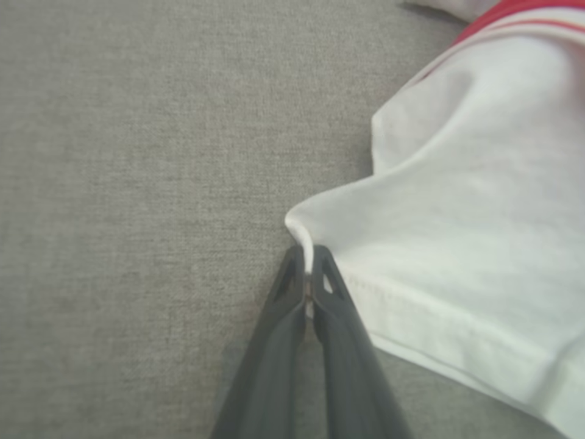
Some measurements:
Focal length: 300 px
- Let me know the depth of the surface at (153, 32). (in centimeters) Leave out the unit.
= 13
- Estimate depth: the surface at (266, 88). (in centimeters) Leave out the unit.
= 13
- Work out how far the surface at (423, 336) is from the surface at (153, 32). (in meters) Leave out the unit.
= 0.16
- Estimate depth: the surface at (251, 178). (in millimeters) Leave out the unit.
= 108
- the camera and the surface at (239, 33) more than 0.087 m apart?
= yes
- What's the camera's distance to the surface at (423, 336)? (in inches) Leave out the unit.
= 4
